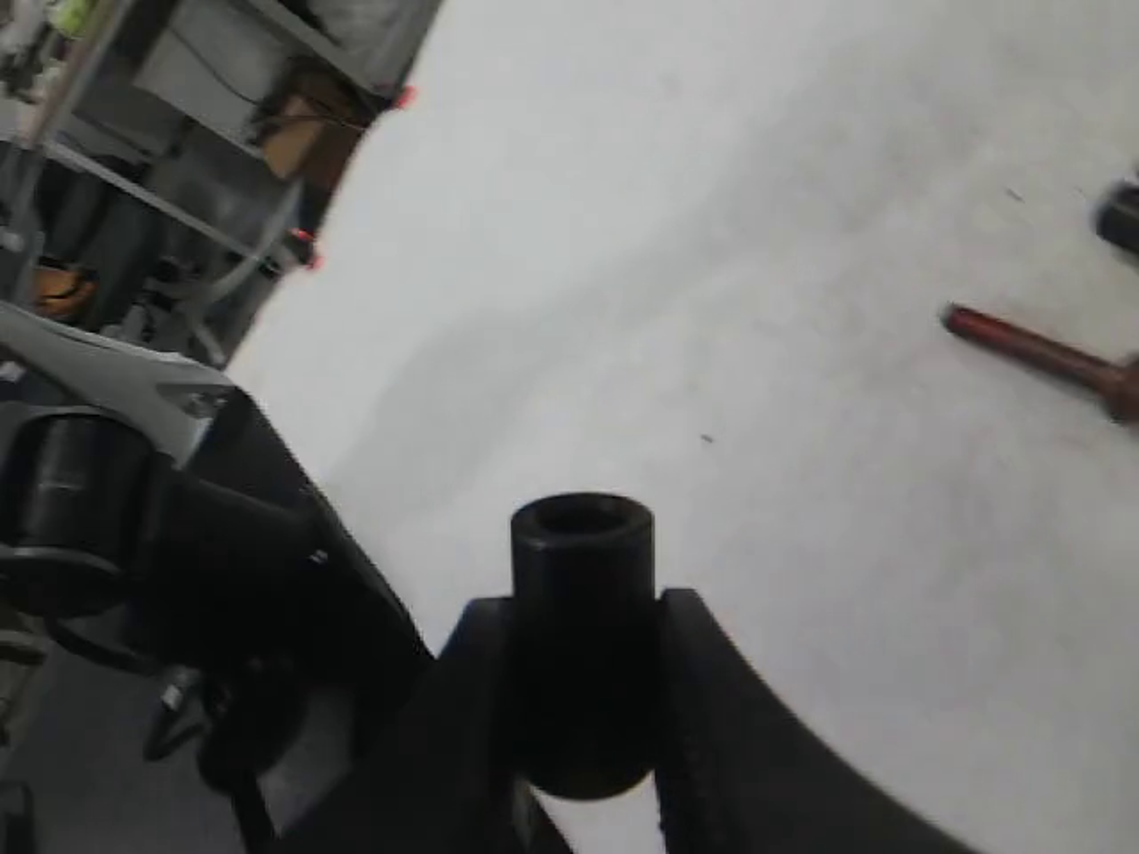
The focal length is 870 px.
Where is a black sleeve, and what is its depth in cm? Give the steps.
Location: (582, 555)
Opposite edges: (584, 493), (584, 799)
Span in pixels = 799 - 493 = 306 px
True span: about 3.7 cm
Depth = focal length * true span / span in pixels = 870 * 3.7 / 306 = 10.5 cm
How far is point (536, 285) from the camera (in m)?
0.477
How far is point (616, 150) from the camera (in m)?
0.474
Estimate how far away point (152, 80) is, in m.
2.656
